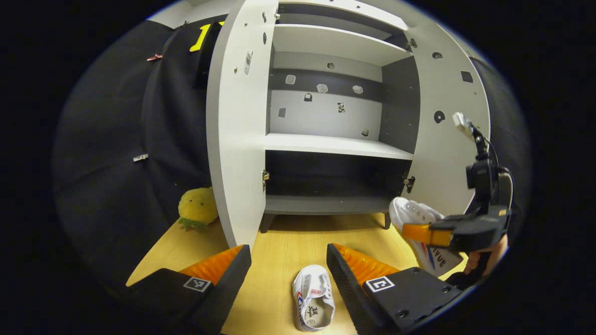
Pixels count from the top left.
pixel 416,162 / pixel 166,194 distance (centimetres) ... 115.1
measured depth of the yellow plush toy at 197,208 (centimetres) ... 43.9
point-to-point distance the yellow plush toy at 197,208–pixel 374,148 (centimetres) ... 59.8
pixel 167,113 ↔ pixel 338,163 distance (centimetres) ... 91.3
